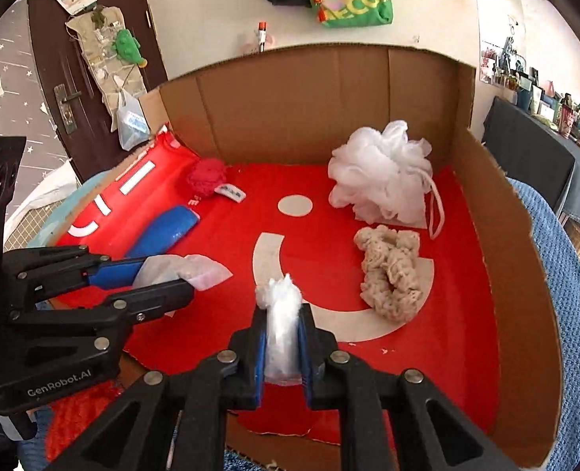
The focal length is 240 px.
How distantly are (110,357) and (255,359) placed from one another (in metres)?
0.058

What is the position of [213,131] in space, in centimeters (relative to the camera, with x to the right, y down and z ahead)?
(-9.4, -13.1, 27.3)

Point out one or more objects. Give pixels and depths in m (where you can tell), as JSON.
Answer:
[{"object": "red net ball", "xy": [79, 414]}, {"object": "dark door", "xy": [63, 74]}, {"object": "white cotton wad", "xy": [281, 323], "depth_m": 0.102}]

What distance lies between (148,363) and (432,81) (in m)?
0.313

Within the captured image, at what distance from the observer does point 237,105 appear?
0.785 ft

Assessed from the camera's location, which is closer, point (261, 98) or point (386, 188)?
point (386, 188)

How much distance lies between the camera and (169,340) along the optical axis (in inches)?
5.23

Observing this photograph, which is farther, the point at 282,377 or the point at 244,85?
the point at 244,85

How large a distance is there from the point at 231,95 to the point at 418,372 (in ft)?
0.932

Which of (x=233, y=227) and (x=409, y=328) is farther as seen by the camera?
(x=233, y=227)

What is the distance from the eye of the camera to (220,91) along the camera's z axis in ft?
0.757

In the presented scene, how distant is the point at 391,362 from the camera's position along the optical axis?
0.111 meters

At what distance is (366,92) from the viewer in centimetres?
19.2

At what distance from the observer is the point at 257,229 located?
0.657ft

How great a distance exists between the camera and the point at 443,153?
0.656 feet

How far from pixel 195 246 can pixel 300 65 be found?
19.6cm

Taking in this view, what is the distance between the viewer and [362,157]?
6.52 inches

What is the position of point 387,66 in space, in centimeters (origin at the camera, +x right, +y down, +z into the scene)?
(8.9, -15.3, 16.7)
